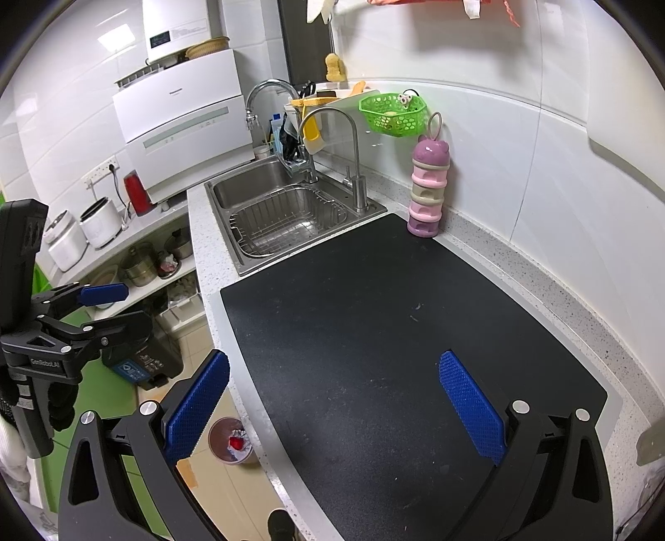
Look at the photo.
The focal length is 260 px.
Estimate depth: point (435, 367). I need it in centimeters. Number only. 33.6
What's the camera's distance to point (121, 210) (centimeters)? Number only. 102.4
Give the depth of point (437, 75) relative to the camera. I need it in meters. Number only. 0.349
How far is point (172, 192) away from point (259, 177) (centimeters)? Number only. 42.7
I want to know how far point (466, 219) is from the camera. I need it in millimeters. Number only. 481
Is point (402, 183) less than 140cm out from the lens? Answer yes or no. yes
